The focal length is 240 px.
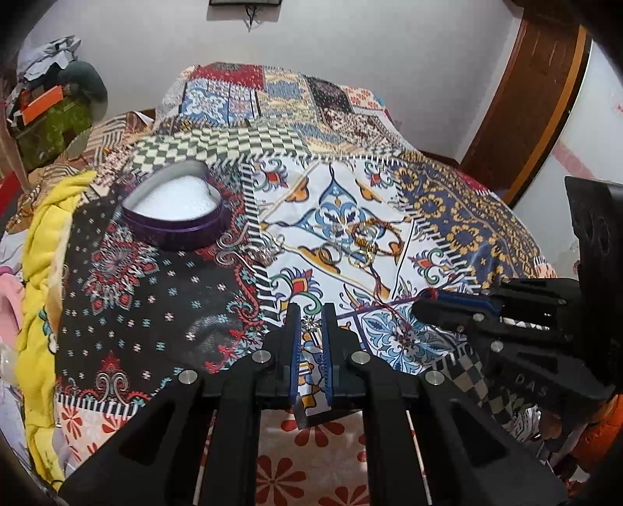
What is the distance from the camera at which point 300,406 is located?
0.406 ft

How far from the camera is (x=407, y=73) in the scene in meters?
1.271

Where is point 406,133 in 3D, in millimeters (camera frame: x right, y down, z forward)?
(788, -984, 1723)

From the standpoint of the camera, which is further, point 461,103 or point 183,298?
point 461,103

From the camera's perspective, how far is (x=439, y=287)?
0.706ft

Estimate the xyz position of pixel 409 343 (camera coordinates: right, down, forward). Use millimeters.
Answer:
(78, 75, 171)

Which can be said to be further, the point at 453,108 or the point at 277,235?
the point at 453,108

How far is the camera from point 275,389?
0.223 feet

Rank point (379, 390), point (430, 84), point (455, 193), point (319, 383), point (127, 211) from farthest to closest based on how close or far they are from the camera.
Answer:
1. point (430, 84)
2. point (455, 193)
3. point (127, 211)
4. point (319, 383)
5. point (379, 390)

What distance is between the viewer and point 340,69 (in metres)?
1.220

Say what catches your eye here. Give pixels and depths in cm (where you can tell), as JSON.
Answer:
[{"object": "open purple heart-shaped box", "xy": [175, 212], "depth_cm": 18.5}, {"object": "patterned bedspread", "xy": [467, 218], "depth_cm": 24.5}, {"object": "floral floor", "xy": [312, 448], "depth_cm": 10.7}, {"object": "yellow cloth", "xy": [39, 273]}]

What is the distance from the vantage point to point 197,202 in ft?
0.650

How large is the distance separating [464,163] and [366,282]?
230.5 cm

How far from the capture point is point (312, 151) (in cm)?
30.4

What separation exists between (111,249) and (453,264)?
34.8cm

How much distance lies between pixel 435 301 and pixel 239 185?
0.747 ft

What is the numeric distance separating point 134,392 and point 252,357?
11.6 centimetres

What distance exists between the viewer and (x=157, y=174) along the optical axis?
0.203m
